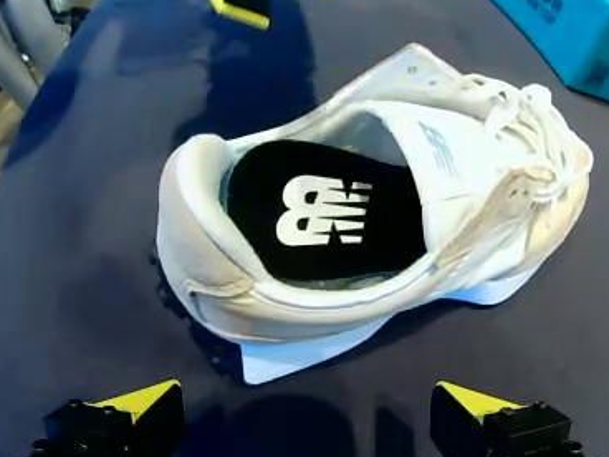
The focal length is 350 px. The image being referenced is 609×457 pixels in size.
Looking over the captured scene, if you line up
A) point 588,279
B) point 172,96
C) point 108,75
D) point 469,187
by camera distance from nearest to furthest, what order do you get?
point 469,187
point 588,279
point 172,96
point 108,75

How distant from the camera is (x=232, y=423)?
0.162 meters

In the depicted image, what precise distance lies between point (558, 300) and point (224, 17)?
431 millimetres

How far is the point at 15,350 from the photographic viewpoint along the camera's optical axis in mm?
171

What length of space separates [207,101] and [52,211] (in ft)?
0.511

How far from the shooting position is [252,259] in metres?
0.098

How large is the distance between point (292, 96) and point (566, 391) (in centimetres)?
30.7

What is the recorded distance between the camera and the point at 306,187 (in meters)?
0.138

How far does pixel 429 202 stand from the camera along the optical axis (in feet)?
0.353

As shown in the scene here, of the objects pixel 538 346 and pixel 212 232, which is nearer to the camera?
pixel 212 232

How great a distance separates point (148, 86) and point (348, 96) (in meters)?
0.233

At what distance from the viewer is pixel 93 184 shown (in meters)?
0.234

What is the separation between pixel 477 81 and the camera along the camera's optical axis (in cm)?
14.4

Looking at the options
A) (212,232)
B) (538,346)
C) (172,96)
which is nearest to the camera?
(212,232)

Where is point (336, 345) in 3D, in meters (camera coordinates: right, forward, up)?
(0.017, 0.173, -0.060)

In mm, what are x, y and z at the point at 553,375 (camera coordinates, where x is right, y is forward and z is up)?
(167, 173, -93)

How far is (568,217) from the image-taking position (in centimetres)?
16.5

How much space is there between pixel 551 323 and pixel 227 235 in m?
0.224

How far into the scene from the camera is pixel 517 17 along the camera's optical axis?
1.259 feet

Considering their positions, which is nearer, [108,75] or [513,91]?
[513,91]

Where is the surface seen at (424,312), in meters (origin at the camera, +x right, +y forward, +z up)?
(0.071, 0.194, -0.049)

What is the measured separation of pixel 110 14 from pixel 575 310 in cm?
63.5

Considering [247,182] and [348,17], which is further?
[348,17]
